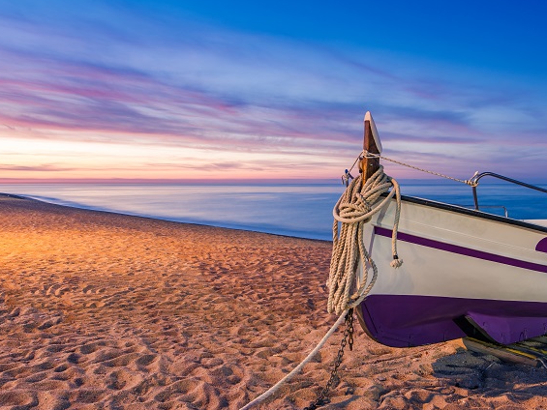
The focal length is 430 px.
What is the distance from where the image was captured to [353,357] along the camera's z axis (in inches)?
183

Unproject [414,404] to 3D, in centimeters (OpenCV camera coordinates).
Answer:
(119, 167, 356)

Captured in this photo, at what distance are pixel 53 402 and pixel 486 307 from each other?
388 cm

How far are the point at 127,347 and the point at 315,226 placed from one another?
20.2 meters

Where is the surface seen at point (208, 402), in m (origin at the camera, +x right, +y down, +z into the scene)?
(-0.52, 1.61, 3.64)

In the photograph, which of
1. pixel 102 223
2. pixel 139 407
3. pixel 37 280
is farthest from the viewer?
pixel 102 223

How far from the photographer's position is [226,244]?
13154 millimetres

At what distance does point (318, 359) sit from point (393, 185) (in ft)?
7.13

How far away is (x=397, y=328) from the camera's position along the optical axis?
4.04 metres

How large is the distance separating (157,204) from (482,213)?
4023 cm

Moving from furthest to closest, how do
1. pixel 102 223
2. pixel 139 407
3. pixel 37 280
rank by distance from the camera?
pixel 102 223 → pixel 37 280 → pixel 139 407

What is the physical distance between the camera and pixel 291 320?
5991 mm

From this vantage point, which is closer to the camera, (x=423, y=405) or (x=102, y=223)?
(x=423, y=405)

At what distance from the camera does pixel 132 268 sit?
351 inches

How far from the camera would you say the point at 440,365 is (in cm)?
439

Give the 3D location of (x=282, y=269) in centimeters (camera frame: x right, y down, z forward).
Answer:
(21, 140, 938)

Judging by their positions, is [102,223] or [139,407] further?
[102,223]

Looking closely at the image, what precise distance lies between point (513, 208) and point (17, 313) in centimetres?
3496

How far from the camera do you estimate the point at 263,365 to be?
445 cm

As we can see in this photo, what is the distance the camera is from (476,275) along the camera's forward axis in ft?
12.7

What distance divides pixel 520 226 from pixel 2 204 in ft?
86.0

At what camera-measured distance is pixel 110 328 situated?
5439 mm

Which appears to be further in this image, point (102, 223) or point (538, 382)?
point (102, 223)
